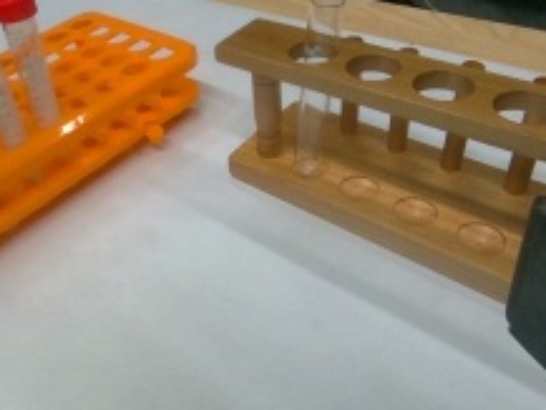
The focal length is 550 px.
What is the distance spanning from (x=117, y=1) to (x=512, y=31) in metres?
0.356

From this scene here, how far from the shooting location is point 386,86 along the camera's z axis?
228 mm

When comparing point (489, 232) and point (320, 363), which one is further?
point (489, 232)

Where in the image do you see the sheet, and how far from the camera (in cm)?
(220, 300), 25.9 cm

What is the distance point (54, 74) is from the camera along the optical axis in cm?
33.3

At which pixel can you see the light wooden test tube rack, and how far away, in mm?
(534, 137), 201 mm

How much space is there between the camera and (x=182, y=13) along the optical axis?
1.614 feet

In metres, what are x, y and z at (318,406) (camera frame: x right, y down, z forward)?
(0.017, 0.079, 0.222)

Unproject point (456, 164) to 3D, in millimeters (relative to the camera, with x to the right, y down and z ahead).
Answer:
(90, -21, 292)

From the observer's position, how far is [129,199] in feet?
1.027

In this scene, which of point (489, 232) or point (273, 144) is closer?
point (489, 232)

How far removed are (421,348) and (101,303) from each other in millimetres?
145

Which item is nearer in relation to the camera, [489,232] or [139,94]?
[489,232]

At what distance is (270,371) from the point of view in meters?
0.233

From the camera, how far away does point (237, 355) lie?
9.37 inches

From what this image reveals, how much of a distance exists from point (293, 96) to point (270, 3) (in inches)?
7.83

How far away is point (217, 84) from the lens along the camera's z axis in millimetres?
399

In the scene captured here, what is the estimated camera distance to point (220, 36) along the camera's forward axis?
0.453 metres

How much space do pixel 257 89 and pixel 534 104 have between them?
12.3 cm
